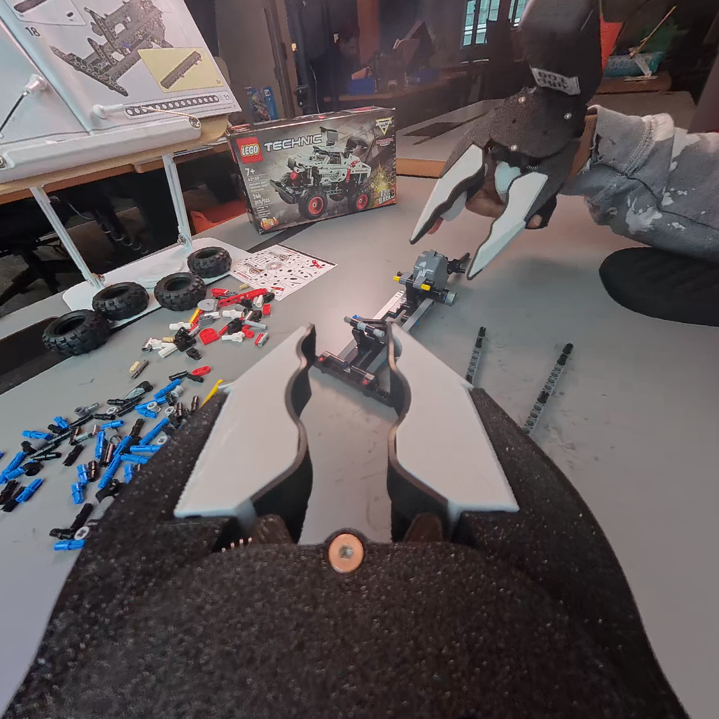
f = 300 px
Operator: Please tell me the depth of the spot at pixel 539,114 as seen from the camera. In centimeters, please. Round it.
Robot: 26
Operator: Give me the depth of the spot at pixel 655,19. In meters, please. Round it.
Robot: 2.63
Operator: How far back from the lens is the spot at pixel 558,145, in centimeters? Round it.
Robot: 26
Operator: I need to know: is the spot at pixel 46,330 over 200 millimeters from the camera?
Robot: yes
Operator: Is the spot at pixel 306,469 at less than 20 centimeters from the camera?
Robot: yes
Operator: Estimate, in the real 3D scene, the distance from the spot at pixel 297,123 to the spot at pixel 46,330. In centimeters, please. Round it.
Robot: 42
